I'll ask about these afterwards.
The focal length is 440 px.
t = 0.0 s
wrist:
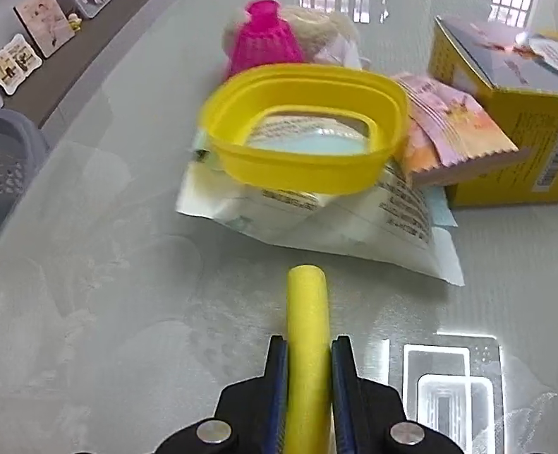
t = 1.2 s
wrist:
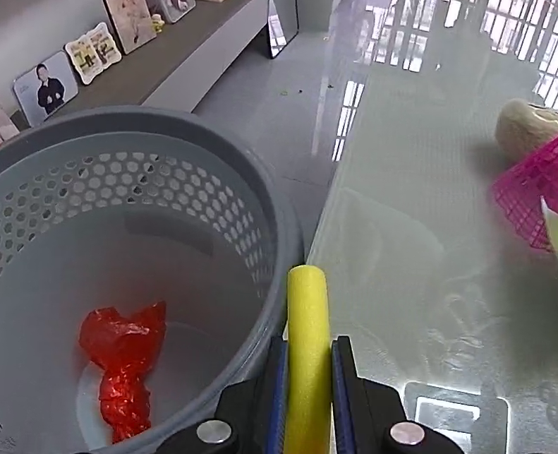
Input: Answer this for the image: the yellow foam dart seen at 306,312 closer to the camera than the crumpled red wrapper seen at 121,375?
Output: yes
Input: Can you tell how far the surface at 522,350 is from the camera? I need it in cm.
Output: 16.6 cm
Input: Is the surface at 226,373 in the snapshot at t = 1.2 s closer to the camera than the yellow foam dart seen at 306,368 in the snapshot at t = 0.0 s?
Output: no
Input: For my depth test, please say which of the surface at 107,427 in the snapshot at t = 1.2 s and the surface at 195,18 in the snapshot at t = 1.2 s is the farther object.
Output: the surface at 195,18 in the snapshot at t = 1.2 s
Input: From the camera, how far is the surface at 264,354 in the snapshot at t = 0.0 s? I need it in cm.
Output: 14.8 cm
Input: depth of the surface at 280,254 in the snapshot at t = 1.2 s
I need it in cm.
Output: 21.7 cm
